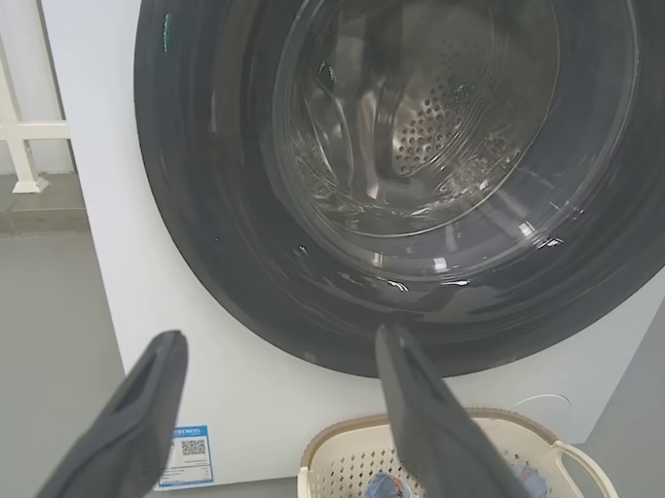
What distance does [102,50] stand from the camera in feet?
1.016

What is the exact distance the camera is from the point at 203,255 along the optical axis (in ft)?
1.206

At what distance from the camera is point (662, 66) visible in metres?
0.376

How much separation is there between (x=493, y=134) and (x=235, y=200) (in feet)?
0.793

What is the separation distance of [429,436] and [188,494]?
0.580 m

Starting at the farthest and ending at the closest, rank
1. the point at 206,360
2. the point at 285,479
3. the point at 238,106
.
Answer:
the point at 285,479, the point at 206,360, the point at 238,106

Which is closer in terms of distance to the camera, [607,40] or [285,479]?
[607,40]

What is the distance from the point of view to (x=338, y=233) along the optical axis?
437mm

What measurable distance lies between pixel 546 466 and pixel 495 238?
0.256m

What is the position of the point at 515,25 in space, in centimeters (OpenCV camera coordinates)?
(14.4, -17.6, 38.6)

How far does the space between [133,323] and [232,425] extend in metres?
0.168

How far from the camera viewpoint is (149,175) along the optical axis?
1.082ft

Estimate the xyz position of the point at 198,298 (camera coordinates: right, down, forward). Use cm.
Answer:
(-11.8, 4.4, 41.2)

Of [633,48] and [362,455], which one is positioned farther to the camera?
[362,455]

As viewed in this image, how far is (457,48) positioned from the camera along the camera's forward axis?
393 millimetres

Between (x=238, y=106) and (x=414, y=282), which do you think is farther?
(x=414, y=282)

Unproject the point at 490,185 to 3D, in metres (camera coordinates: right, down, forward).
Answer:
(0.149, -0.060, 0.467)

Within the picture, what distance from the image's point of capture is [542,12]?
1.237 feet

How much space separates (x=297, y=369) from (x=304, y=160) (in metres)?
0.213

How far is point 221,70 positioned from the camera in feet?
1.039

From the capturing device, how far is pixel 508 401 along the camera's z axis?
585mm

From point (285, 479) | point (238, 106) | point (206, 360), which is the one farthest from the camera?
point (285, 479)

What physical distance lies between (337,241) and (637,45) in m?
0.278
